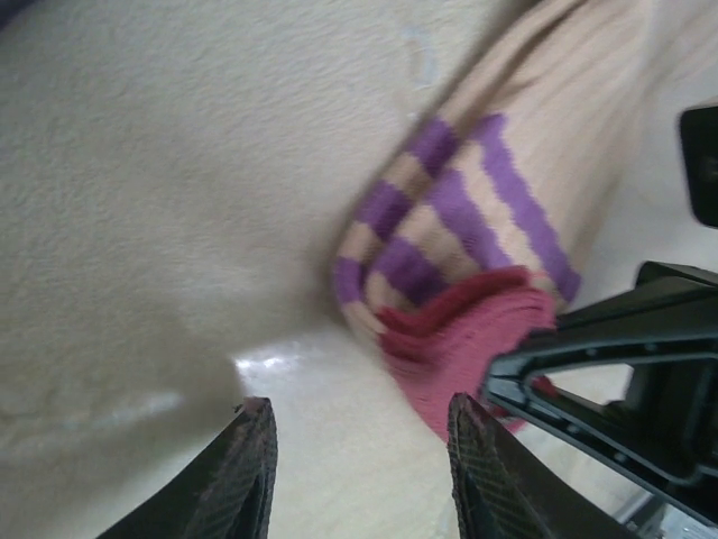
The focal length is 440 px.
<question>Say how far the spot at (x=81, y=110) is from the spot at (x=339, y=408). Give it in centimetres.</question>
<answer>Approx. 9.0 cm</answer>
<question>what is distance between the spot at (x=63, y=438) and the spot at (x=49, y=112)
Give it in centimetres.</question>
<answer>Approx. 5.6 cm</answer>
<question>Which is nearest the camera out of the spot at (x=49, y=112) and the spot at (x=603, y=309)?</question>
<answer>The spot at (x=49, y=112)</answer>
